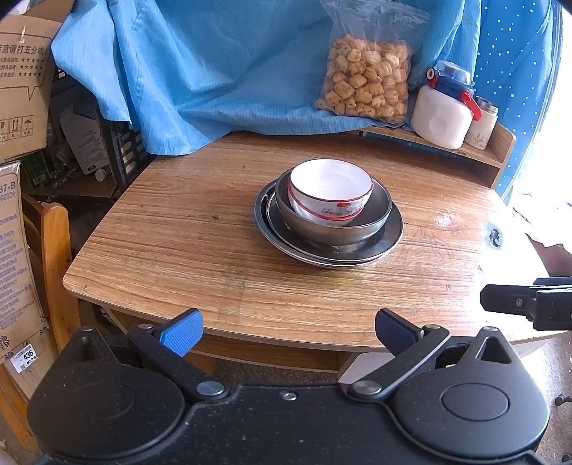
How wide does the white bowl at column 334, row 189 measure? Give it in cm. 8.3 centimetres
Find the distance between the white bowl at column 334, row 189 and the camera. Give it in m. 0.263 metres
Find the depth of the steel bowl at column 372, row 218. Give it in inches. 10.4 inches
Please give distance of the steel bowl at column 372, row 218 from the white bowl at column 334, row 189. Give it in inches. 1.9 inches
